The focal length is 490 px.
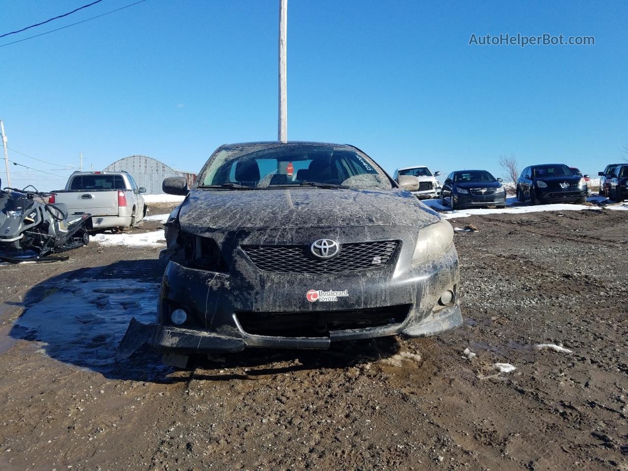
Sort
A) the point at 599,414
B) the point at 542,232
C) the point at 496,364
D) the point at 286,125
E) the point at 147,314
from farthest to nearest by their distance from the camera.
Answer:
1. the point at 286,125
2. the point at 542,232
3. the point at 147,314
4. the point at 496,364
5. the point at 599,414

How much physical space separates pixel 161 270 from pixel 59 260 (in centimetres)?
251

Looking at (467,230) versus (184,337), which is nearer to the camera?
(184,337)

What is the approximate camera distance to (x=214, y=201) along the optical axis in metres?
3.49

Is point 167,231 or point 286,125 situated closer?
point 167,231

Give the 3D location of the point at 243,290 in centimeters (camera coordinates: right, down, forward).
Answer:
(-40, 31, 274)

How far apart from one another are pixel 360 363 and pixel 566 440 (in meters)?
1.31

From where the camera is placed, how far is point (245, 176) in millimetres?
4359

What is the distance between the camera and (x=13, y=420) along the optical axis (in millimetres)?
2604

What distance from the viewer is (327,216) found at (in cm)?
305

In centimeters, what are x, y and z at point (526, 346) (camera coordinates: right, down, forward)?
(157, 82, 361)

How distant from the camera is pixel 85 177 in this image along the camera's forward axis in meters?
13.0

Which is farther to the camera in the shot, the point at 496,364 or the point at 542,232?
the point at 542,232

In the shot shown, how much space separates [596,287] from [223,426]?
459 centimetres

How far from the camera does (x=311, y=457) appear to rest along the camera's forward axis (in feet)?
7.20

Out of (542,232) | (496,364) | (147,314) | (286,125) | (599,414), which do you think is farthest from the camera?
(286,125)

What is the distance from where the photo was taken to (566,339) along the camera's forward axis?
3.74 metres

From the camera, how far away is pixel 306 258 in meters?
2.82

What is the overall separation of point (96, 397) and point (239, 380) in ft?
2.73

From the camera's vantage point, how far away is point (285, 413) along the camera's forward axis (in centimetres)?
261

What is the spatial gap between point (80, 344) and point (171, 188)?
1590 millimetres

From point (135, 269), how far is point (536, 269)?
5760 millimetres

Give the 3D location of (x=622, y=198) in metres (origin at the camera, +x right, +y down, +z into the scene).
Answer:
(11.79, -1.42, 18.67)
